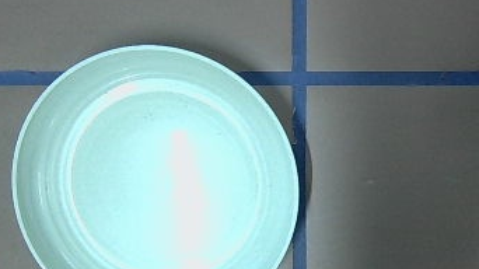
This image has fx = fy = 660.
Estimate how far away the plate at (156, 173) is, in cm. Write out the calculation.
Physical size: about 19.7 cm
Edge pixels: (13, 185), (297, 185)
Size in the image = 297 - 13 = 284 px
Distance = focal length * physical size / size in the image = 660 * 19.7 / 284 = 45.8 cm
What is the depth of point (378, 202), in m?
0.472
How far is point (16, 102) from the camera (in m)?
0.466
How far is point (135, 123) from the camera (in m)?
0.460
